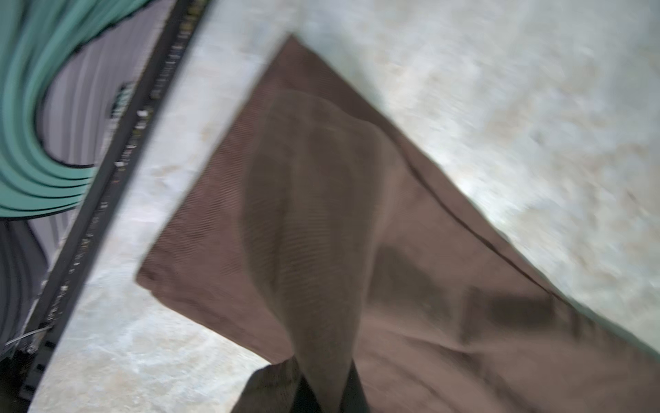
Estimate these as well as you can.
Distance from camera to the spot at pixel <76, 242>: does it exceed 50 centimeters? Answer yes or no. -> No.
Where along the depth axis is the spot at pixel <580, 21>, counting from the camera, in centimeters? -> 17.2 centimeters.
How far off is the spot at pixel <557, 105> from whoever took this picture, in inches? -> 7.4 inches.
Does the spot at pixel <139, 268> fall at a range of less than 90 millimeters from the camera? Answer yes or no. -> No.
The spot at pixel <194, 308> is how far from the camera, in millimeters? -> 203 millimeters.
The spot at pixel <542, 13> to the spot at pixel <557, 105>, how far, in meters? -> 0.064 meters.
